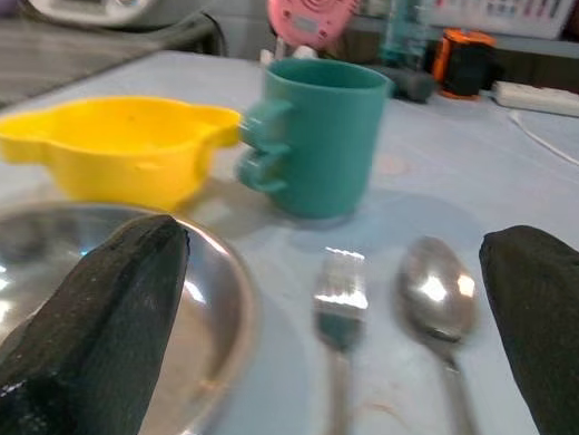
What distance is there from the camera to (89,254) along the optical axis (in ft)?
0.255

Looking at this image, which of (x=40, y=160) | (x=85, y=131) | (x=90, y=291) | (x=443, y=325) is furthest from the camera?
(x=85, y=131)

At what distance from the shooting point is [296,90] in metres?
0.251

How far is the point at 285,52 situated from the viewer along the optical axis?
740 mm

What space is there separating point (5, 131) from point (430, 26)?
0.600m

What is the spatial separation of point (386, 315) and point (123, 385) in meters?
0.180

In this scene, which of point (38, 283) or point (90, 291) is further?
point (38, 283)

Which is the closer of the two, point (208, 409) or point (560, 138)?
point (208, 409)

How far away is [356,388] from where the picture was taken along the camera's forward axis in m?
0.190

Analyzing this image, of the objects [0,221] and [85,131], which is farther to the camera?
[85,131]

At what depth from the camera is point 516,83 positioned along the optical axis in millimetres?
686

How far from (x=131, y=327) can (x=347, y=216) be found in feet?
0.830

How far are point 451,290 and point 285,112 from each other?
131 millimetres

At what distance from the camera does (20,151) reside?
0.248 m

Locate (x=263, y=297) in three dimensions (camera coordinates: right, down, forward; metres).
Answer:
(-0.013, 0.040, 0.232)

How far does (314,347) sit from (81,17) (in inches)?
32.51

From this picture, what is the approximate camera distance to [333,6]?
651mm

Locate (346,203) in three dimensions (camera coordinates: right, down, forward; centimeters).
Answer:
(3.8, -0.9, 29.6)

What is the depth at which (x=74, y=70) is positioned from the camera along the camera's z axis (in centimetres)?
58.9

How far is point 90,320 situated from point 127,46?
0.773m

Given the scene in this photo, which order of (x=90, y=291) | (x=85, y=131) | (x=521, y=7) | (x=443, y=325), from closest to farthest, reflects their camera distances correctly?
(x=90, y=291) → (x=443, y=325) → (x=85, y=131) → (x=521, y=7)

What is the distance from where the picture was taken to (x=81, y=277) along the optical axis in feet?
0.231

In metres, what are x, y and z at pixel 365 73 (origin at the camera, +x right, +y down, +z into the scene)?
(0.051, -0.097, 0.302)
